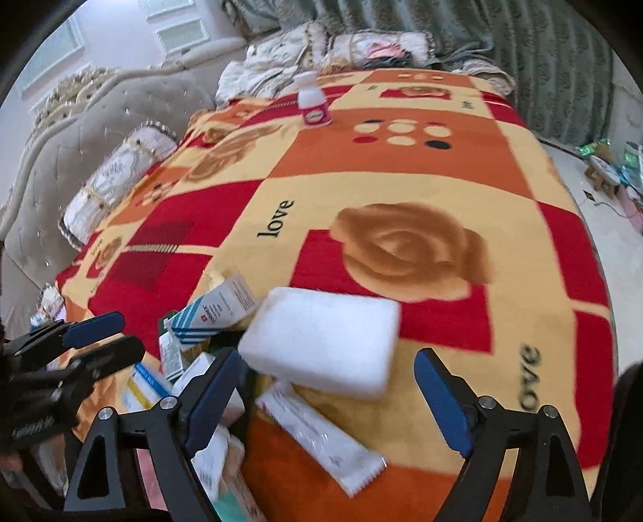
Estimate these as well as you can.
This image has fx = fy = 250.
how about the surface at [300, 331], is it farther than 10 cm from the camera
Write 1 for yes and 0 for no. 1
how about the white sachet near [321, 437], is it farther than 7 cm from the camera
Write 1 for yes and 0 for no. 1
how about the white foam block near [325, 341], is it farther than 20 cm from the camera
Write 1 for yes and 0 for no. 0
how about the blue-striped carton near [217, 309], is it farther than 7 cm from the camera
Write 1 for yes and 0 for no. 1
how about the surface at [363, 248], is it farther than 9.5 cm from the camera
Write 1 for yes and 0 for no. 1
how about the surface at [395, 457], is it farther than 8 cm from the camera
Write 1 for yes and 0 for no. 1
